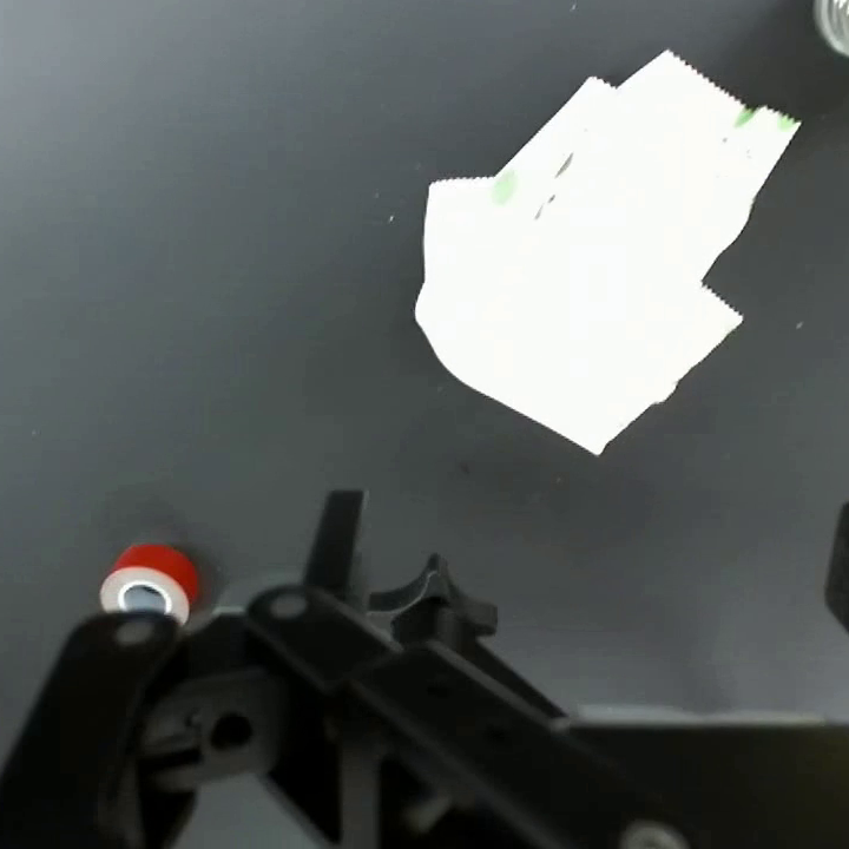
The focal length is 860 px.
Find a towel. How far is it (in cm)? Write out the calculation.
Pixel: (591, 261)
Opposite edges: (502, 403), (688, 67)
Size in the image = √((688 - 502)² + (403 - 67)²) = 384 px
True size ≈ 18.6 cm
Depth = focal length × true size / size in the image = 860 × 18.6 / 384 = 41.7 cm
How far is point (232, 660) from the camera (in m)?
0.113
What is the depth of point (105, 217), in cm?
43.1
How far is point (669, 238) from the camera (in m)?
0.424
